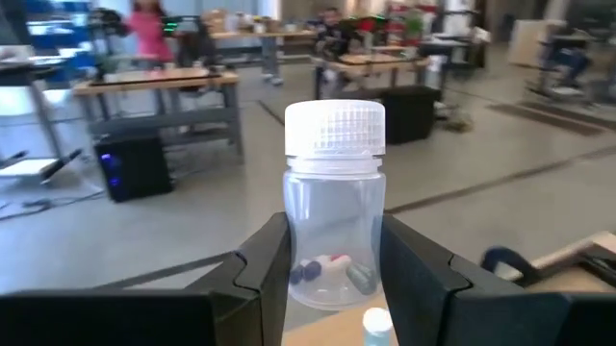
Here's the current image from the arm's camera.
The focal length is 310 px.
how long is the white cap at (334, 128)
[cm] Around 3.1 centimetres long.
